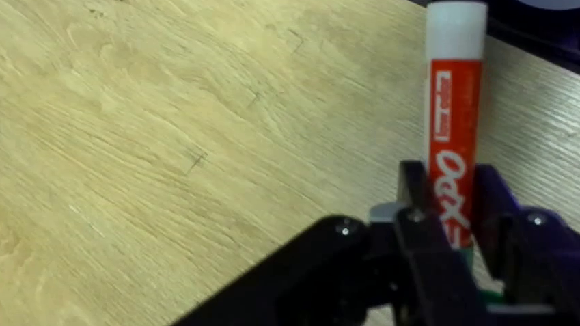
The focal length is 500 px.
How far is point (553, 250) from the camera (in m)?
0.109
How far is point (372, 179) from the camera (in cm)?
34.1
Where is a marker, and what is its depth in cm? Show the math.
Location: (454, 16)
Endpoints: (425, 123), (476, 126)
Apparent size = √((476 − 425)² + (126 − 123)²) = 51 px
Physical size ≈ 1.6 cm
Distance from the camera = focal length × physical size / apparent size = 500 × 1.6 / 51 = 15.7 cm
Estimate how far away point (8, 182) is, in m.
0.396
